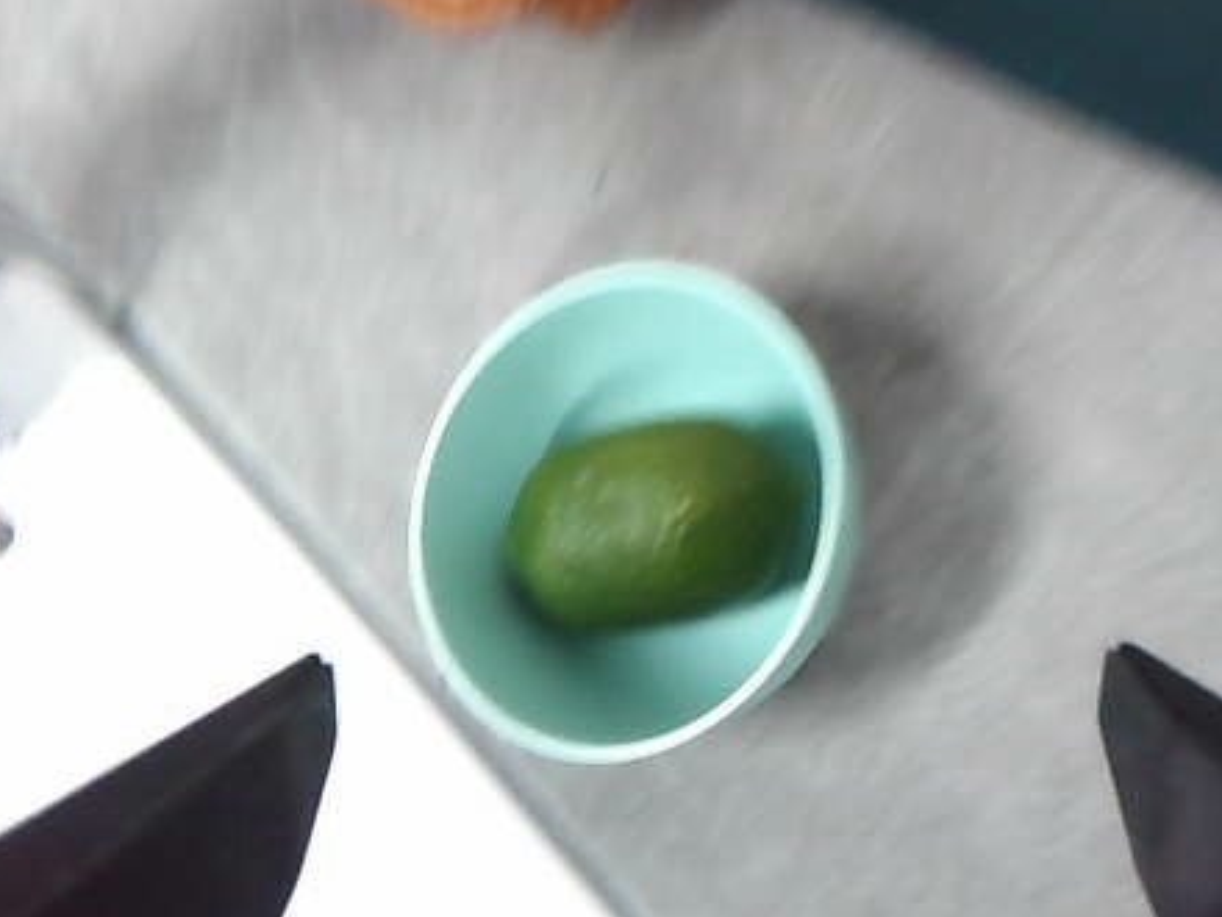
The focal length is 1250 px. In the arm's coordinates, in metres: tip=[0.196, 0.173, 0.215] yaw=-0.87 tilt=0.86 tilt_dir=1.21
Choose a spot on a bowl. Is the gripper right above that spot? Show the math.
Bowl: at (631, 343)
Spot straight below the gripper: (1138, 785)
Error right in the picture ≈ -0.115 m
Error up in the picture ≈ 0.114 m
Picture right, in the arm's axes = (cos(yaw), sin(yaw)) = (cos(-0.87), sin(-0.87)) = (0.645, -0.764)
Picture up, in the arm's axes = (-sin(yaw), cos(yaw)) = (0.764, 0.645)
Move = error right × picture right + error up × picture up = -0.115 × (0.645, -0.764) + 0.114 × (0.764, 0.645) = (0.013, 0.161) m
Target = tip + move = (0.196, 0.173) + (0.013, 0.161) = (0.209, 0.334) m
Distance to move = √(0.013² + 0.161²) = 0.162 m
Lined up (within 0.02 m)? 0.162 ≥ 0.02, so no
